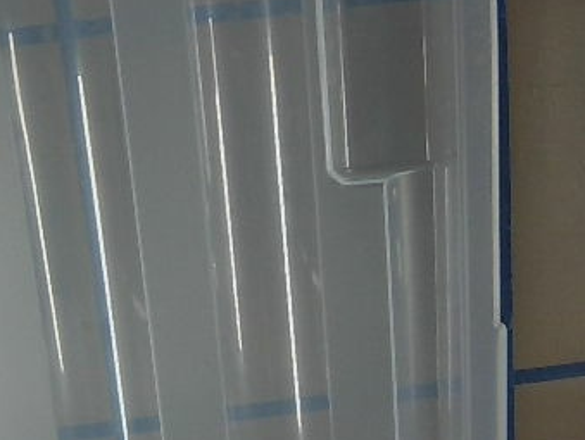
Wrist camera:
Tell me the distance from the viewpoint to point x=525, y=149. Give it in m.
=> 0.479 meters
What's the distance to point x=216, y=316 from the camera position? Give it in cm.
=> 47.9 centimeters
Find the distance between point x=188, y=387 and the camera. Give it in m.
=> 0.488 meters
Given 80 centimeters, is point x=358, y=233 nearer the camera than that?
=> yes
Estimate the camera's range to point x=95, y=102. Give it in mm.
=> 436 millimeters
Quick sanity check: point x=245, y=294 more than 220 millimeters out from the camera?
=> yes
